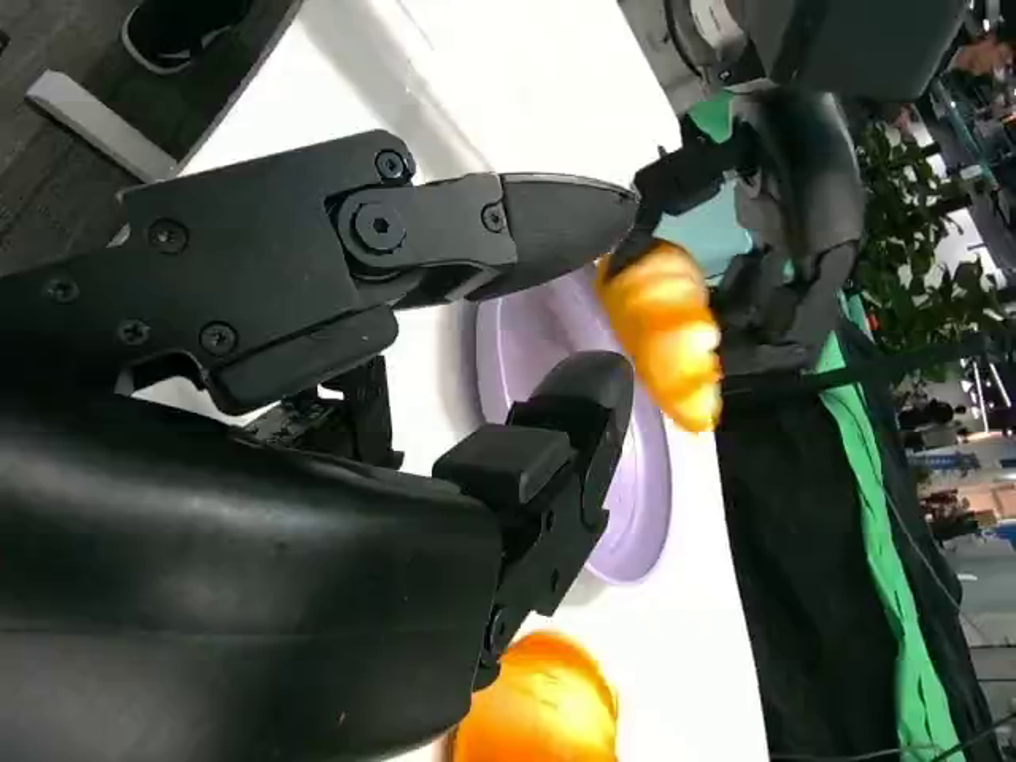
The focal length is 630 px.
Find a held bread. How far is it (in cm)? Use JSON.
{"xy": [667, 334], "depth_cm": 26.0}
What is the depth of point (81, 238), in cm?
70.2
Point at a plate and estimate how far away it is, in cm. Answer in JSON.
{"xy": [632, 508], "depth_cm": 35.5}
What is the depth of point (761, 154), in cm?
24.8
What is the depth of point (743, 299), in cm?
26.6
